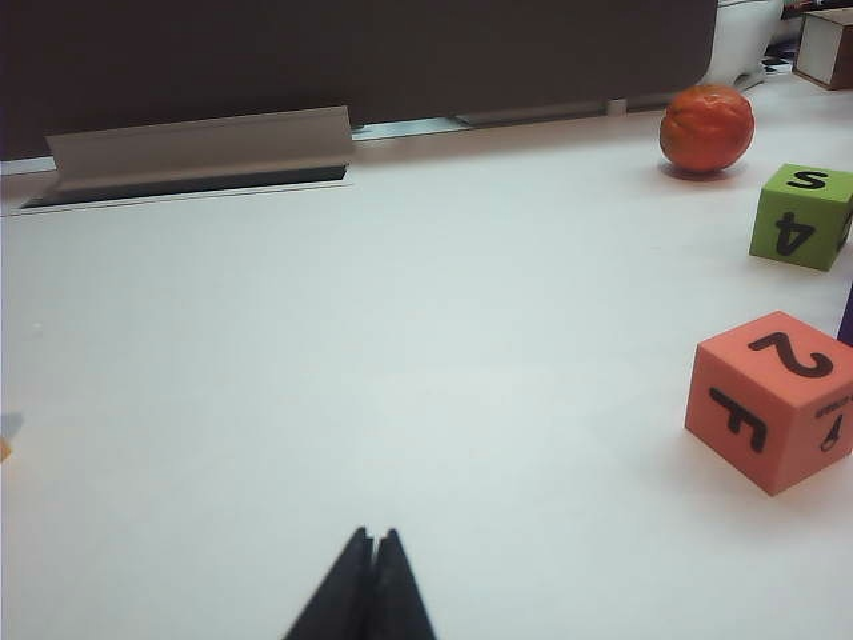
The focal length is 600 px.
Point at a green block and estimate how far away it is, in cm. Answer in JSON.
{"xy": [804, 214], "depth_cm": 39.1}
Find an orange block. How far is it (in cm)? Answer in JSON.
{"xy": [771, 387], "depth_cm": 24.3}
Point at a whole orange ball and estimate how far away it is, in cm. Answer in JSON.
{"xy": [709, 123], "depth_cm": 51.4}
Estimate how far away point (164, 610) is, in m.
0.247
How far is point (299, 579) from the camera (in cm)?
25.2
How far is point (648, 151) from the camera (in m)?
0.619
